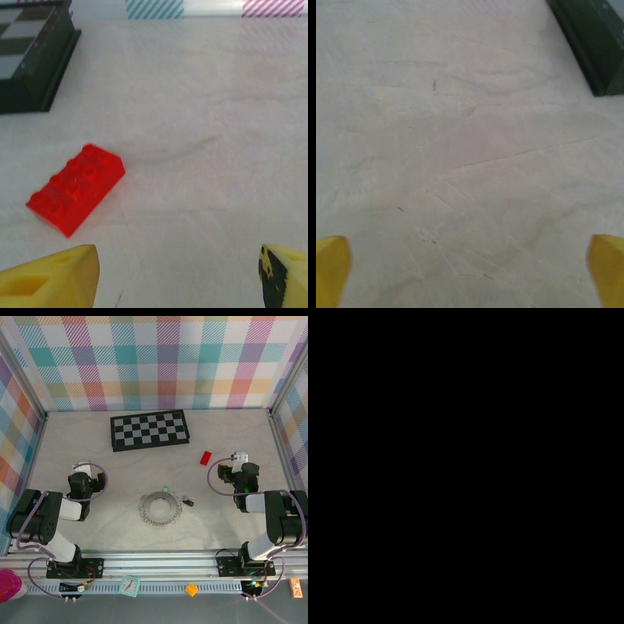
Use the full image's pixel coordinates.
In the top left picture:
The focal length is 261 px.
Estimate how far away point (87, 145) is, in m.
0.20
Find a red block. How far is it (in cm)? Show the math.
Location: (76, 187)
Endpoints: (47, 220), (107, 151)
Span in pixels = sqrt((107 - 47)**2 + (220 - 151)**2) = 91 px
Actual span ~ 6.1 cm
Distance = focal length * actual span / span in pixels = 261 * 6.1 / 91 = 17.5 cm
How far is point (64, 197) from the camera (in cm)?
17.0
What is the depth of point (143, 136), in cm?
23.1
